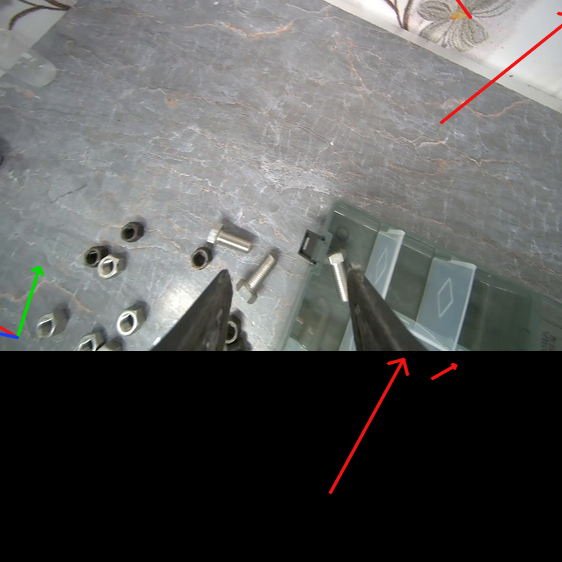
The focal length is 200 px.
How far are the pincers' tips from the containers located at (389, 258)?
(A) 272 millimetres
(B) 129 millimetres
(B)
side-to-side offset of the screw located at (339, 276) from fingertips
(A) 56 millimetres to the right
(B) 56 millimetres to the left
(A)
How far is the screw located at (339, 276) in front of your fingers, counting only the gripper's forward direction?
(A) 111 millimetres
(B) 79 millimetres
(B)
